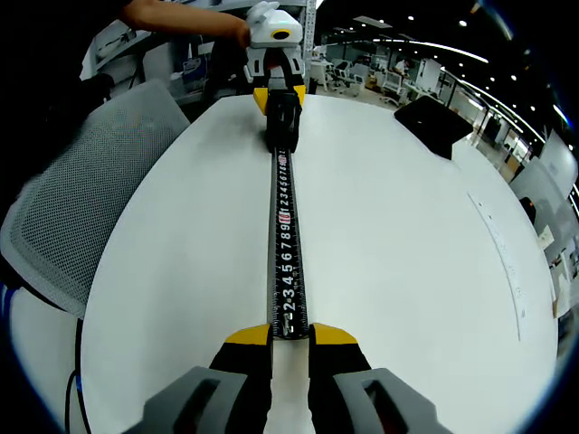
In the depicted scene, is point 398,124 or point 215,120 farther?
point 398,124

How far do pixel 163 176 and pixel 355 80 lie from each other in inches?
183.48

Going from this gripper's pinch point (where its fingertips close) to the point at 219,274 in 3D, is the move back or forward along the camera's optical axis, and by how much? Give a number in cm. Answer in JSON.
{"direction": "forward", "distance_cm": 2.0}

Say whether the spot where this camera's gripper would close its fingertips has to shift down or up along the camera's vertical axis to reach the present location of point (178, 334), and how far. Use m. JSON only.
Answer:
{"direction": "down", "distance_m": 0.019}

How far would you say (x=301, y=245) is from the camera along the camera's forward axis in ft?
0.545

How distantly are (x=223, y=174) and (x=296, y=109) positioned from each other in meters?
0.132

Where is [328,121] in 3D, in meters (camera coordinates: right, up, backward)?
(0.072, 0.218, -0.335)

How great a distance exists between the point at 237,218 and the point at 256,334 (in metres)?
0.121

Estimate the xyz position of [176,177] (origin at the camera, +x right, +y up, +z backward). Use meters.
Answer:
(-0.157, 0.071, -0.218)

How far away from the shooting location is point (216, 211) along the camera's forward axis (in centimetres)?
18.5

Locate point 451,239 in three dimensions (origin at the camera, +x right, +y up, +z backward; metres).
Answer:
(0.198, -0.011, -0.179)

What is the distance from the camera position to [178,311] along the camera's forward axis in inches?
4.87

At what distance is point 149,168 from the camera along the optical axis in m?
0.267

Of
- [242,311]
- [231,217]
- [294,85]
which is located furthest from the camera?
[294,85]

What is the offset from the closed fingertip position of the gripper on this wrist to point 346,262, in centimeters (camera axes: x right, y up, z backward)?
(4.2, 3.4, -3.3)

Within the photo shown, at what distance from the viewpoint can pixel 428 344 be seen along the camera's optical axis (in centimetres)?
11.3

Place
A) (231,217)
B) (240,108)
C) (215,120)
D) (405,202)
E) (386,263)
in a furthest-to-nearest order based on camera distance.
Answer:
1. (240,108)
2. (215,120)
3. (405,202)
4. (231,217)
5. (386,263)

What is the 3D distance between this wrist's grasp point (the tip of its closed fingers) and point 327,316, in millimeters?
23

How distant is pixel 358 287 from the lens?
0.475 ft

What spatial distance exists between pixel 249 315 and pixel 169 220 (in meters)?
0.133

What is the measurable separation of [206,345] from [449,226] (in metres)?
0.293

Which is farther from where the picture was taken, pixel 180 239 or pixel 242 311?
pixel 180 239

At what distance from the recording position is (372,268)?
156mm

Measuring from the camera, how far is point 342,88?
3150mm

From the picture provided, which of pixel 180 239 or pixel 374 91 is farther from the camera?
pixel 374 91

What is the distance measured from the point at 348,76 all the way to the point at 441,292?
470.9cm

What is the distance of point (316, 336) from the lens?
3.31 inches
